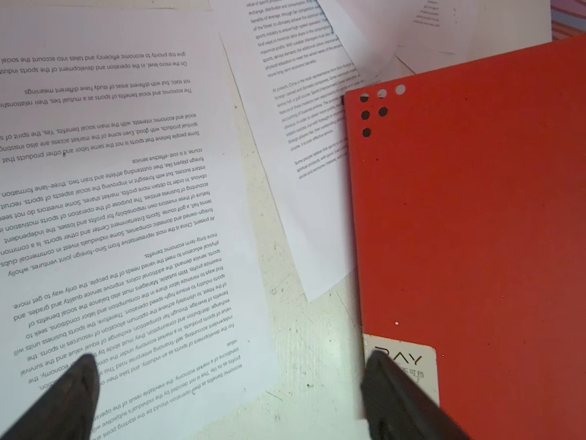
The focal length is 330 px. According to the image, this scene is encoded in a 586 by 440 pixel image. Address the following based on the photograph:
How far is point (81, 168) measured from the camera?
0.638 feet

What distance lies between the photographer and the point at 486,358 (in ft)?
0.947

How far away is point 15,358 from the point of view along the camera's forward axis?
179 millimetres

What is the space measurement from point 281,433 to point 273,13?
34.4 cm

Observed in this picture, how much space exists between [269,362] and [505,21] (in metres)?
0.557

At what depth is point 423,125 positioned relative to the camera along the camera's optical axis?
0.291 metres

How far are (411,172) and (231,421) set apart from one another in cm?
24.1

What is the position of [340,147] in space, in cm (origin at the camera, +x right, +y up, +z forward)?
(4.3, 6.8, 33.5)

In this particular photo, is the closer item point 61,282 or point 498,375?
point 61,282

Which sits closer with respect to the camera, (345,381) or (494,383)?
(494,383)

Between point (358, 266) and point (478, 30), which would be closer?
point (358, 266)

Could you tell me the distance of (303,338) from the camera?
1.033 ft

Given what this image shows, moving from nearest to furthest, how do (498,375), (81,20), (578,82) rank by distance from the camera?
(81,20)
(578,82)
(498,375)

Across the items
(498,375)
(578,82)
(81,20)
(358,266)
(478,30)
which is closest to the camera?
(81,20)

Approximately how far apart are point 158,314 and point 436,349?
0.228 meters

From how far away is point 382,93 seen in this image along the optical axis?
12.04 inches

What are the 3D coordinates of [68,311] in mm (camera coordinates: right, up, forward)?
(-146, -57, 195)

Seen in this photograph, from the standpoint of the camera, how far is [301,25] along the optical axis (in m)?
0.301

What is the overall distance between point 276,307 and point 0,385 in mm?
201

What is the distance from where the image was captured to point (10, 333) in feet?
0.578

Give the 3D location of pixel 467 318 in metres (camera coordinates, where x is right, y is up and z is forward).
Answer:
(0.129, -0.068, 0.293)

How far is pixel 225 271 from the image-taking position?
0.866ft

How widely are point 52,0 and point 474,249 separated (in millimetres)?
342
